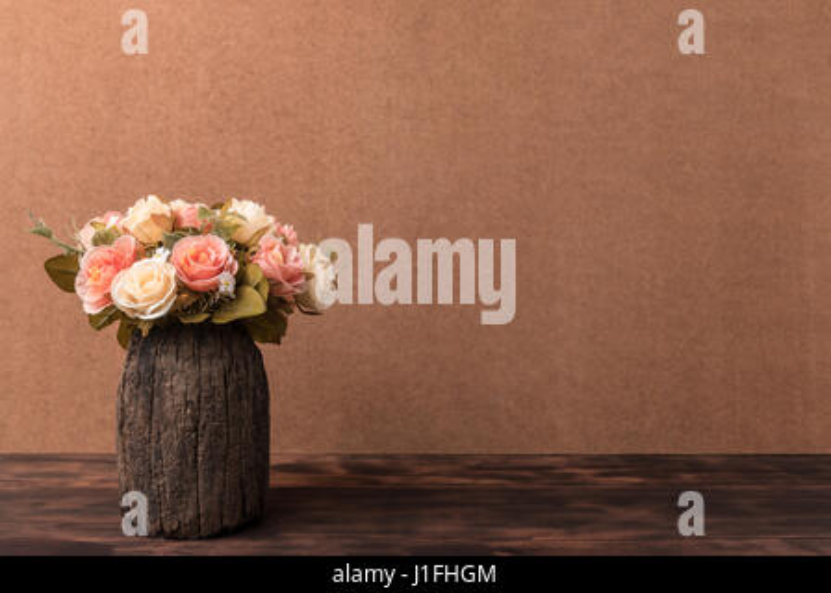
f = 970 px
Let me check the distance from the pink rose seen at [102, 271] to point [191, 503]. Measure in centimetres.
20 cm
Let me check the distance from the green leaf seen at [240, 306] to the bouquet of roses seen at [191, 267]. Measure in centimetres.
5 cm
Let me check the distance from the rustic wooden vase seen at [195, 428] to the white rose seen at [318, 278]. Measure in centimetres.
16 cm
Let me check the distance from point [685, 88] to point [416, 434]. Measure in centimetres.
46 cm
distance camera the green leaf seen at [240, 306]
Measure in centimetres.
77 cm
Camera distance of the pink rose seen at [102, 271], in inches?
30 in
